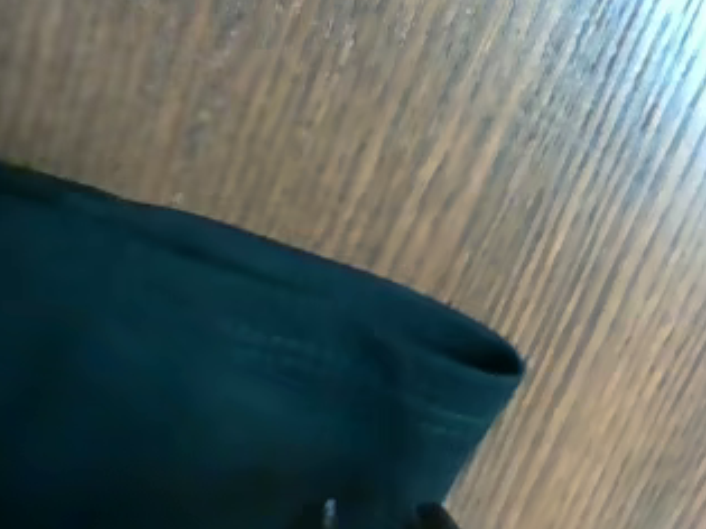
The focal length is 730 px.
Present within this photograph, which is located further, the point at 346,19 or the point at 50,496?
the point at 50,496

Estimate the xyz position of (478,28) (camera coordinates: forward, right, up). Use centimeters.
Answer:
(9.8, 1.7, 3.2)

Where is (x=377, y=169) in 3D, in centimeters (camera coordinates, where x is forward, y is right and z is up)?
(10.4, 0.4, 1.4)

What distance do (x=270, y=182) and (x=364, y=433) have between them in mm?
43

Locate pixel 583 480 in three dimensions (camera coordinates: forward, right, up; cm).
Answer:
(12.0, 3.9, -3.6)

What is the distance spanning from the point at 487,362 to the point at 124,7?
0.238 feet

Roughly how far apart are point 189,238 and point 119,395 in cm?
2.8

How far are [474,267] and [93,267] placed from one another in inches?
2.20

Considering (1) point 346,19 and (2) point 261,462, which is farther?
(2) point 261,462

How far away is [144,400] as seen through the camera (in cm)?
11.4

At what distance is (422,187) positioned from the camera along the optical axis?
104mm

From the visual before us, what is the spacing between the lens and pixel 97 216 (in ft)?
0.343

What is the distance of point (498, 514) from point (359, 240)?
5.4 cm

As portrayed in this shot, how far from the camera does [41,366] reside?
4.38 inches

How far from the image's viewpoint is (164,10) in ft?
0.317

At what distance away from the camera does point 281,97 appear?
0.100 metres

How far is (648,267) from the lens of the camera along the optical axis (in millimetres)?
108

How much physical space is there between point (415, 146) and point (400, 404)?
0.040 meters

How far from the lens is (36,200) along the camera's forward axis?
0.340 feet

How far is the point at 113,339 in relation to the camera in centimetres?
11.0
